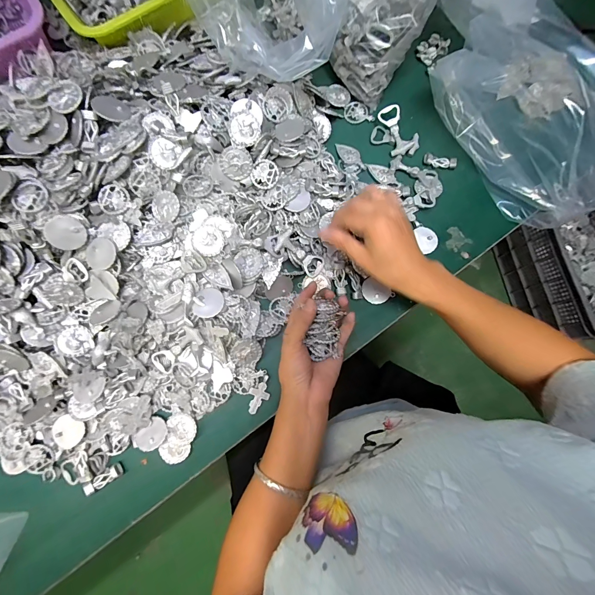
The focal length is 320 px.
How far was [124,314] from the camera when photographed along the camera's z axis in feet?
1.215

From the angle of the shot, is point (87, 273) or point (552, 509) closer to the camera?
point (552, 509)

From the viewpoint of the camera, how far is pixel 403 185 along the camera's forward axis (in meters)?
0.442

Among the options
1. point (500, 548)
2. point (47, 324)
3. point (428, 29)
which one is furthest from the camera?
point (428, 29)

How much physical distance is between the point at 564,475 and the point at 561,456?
0.046 feet

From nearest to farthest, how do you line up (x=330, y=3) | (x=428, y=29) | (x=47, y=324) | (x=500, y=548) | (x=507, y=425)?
1. (x=500, y=548)
2. (x=507, y=425)
3. (x=330, y=3)
4. (x=47, y=324)
5. (x=428, y=29)

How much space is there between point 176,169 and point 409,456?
37.4 centimetres

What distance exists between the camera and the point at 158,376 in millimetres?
384

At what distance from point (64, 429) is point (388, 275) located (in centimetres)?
40.1

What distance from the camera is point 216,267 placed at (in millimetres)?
379

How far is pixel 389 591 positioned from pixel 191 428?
0.885 feet

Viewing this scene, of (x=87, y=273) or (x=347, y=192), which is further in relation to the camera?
(x=347, y=192)

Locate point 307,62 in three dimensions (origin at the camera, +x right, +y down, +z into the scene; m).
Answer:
(0.011, -0.267, 0.361)

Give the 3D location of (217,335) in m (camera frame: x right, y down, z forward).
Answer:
(-0.093, 0.045, 0.373)

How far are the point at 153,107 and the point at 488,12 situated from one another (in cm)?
52.1

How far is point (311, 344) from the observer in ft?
1.135

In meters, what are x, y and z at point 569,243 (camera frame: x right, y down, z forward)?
(0.912, -0.181, 1.067)

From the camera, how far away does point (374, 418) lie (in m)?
0.319

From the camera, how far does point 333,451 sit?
35.4cm

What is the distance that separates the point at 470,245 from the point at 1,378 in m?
0.608

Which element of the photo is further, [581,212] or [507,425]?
[581,212]

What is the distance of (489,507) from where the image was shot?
18.9 centimetres

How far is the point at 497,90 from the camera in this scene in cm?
45.3
